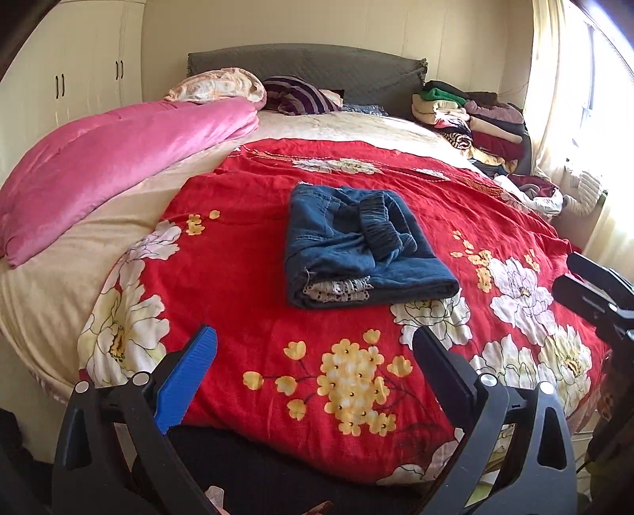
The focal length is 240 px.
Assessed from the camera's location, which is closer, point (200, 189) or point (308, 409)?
point (308, 409)

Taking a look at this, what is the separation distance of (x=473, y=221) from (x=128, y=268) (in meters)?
0.58

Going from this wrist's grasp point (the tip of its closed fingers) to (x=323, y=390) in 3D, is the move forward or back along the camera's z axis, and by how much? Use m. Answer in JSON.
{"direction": "forward", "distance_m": 0.047}

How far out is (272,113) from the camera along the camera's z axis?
4.266 feet

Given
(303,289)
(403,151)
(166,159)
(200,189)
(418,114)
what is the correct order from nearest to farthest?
(303,289), (200,189), (166,159), (403,151), (418,114)

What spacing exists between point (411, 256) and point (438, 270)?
0.158 ft

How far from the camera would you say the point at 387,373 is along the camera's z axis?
19.0cm

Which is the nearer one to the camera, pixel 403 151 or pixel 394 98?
pixel 403 151

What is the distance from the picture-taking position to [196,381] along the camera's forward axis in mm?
84

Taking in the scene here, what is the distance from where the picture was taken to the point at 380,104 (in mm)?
1687

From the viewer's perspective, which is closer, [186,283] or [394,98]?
[186,283]

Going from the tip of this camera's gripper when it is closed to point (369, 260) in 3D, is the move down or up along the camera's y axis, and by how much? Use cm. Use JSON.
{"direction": "up", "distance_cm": 3.6}

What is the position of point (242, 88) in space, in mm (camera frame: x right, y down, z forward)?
(-392, -930, 1033)

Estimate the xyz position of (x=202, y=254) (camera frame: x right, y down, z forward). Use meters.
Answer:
(-0.138, -0.009, 0.278)

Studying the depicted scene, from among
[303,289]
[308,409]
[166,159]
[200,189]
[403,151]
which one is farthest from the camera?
[403,151]

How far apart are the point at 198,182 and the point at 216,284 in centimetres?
22.6

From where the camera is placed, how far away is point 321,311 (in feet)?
0.75

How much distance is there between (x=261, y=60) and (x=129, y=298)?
2187 millimetres

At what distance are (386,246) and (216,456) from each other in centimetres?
24.4

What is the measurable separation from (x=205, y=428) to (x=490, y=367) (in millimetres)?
272

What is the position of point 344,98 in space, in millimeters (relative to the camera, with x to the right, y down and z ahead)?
(245, -1353, 1684)

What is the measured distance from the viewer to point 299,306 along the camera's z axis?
226mm

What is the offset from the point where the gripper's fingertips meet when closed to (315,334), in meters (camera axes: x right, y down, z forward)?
(0.001, 0.031, 0.082)

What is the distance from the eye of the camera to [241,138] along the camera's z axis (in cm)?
79.0

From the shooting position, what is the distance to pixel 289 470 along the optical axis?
135 mm

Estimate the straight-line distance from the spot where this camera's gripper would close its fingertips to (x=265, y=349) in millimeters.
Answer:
89

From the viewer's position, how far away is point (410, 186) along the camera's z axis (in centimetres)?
47.7
